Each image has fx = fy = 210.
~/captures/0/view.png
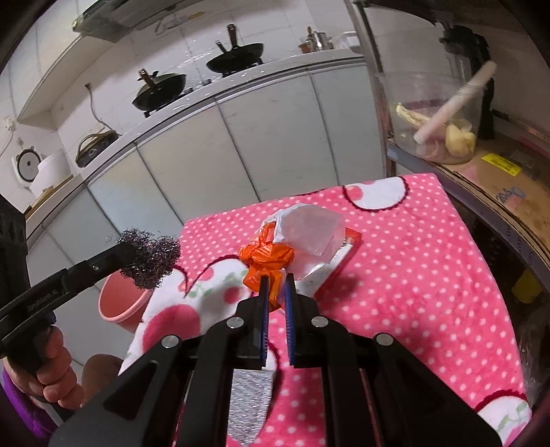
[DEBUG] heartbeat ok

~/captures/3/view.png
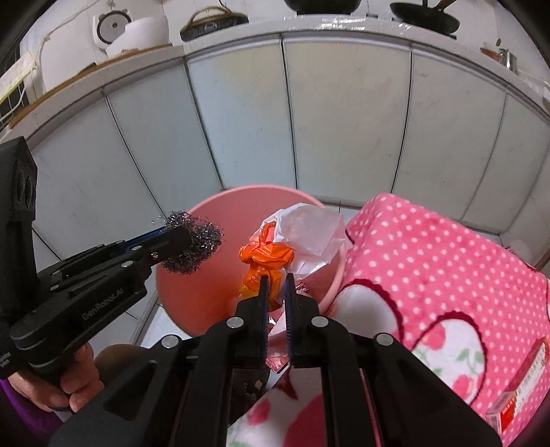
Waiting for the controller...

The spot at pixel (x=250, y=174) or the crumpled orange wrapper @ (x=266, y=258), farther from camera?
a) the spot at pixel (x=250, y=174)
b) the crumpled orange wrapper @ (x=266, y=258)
a)
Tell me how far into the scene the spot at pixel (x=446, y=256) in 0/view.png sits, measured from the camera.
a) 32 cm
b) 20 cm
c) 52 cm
b)
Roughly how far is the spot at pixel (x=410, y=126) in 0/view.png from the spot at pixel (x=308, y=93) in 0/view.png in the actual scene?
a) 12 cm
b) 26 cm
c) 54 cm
c)
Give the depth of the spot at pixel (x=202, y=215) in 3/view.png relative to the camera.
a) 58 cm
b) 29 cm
b)
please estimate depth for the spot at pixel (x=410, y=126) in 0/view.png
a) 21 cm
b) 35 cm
b)
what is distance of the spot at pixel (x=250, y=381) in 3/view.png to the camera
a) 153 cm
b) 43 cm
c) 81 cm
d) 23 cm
b)
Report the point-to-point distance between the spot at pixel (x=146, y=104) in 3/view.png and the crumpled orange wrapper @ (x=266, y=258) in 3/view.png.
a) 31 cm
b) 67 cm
b)
